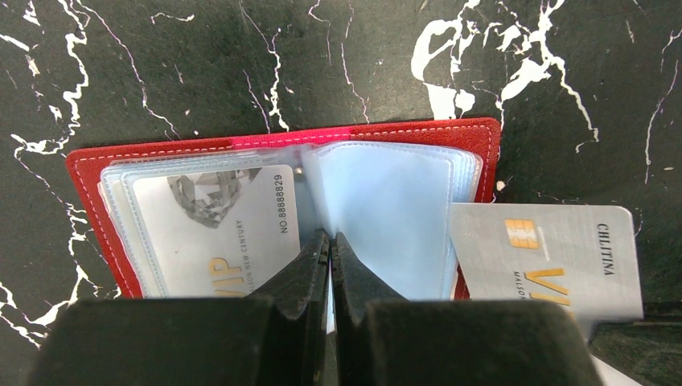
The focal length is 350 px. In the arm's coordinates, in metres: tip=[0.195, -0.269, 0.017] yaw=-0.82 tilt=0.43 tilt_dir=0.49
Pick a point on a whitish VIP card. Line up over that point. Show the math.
Whitish VIP card: pixel (219, 215)
Spot straight below the gripper: (328, 234)
Error right in the picture ≈ -0.042 m
Error up in the picture ≈ 0.020 m
Picture right, in the arm's axes = (cos(yaw), sin(yaw)) = (cos(-0.82), sin(-0.82)) = (0.682, -0.731)
Picture up, in the arm's axes = (-sin(yaw), cos(yaw)) = (0.731, 0.682)
Move = error right × picture right + error up × picture up = -0.042 × (0.682, -0.731) + 0.020 × (0.731, 0.682) = (-0.014, 0.044) m
Goal = tip + move = (0.195, -0.269) + (-0.014, 0.044) = (0.181, -0.225) m
Distance to move = √((-0.014)² + 0.044²) = 0.046 m
Lined up before moving (within 0.02 m)? 0.046 ≥ 0.02, so no
